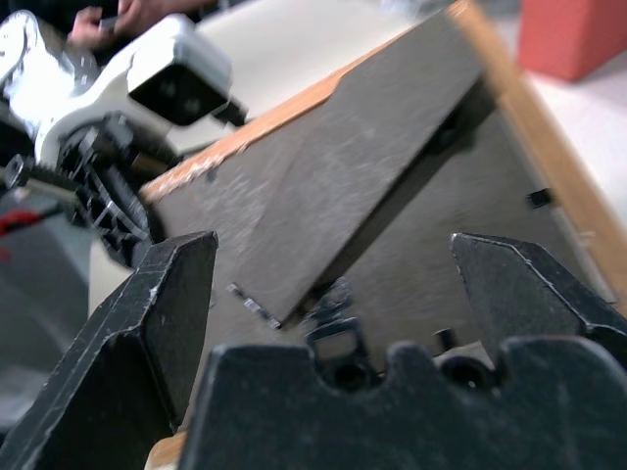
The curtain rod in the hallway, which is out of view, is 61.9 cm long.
Would you say the point at (323,195) sits under 10 cm away from the camera? no
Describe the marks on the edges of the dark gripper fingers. The edges are scuffed, with pale worn lines along them.
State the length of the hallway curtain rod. The hallway curtain rod is 61.9 cm long.
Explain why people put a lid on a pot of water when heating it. A lid traps heat and steam, so the water boils sooner.
the spot at pixel (117,375) further from lens than the spot at pixel (376,191) no
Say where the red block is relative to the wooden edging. Next to it, on the white surface
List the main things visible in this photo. Black gripper fingers, a grey slanted panel, wooden edging, a white and black device, a red block, part of a hand
